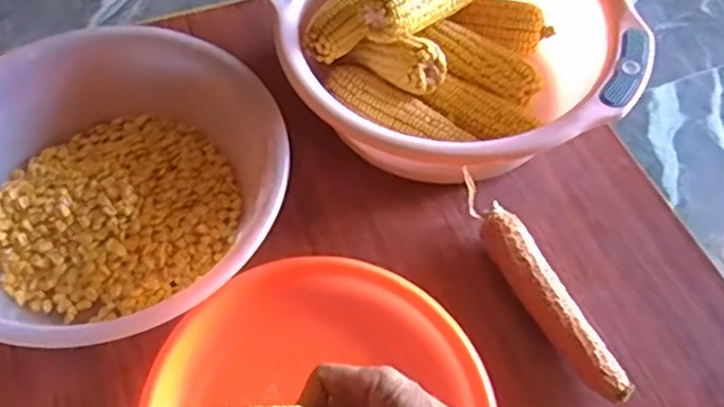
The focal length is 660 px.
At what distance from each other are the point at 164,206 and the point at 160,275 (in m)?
0.057

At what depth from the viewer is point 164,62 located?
56.3 centimetres

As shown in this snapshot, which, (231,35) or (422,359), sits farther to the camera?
(231,35)

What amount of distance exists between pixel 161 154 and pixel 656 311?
0.422 m

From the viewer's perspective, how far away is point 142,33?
553 millimetres

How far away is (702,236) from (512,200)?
2.555 feet

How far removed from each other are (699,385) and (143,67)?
51.2 centimetres

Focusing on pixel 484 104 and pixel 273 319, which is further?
pixel 484 104

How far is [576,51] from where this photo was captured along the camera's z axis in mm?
604

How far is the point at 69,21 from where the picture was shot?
128.3 cm

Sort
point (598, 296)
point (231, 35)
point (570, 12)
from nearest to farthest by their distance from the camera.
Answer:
1. point (598, 296)
2. point (570, 12)
3. point (231, 35)

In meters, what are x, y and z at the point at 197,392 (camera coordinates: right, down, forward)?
(-0.117, 0.134, 0.462)

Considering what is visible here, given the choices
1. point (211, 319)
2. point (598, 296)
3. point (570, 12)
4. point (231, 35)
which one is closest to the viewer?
point (211, 319)

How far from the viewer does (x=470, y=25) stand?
0.619 metres

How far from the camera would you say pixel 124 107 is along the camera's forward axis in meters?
0.594

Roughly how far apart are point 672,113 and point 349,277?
1075 millimetres

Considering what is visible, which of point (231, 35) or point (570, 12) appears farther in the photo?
point (231, 35)

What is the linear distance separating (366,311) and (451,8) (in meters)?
0.274

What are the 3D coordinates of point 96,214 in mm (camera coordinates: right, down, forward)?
(-214, 9, 515)

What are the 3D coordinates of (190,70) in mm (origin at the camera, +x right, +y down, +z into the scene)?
(-150, -116, 561)

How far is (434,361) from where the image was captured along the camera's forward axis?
48.6 centimetres

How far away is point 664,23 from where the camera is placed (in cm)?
150.7

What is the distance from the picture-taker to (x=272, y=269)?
19.63 inches
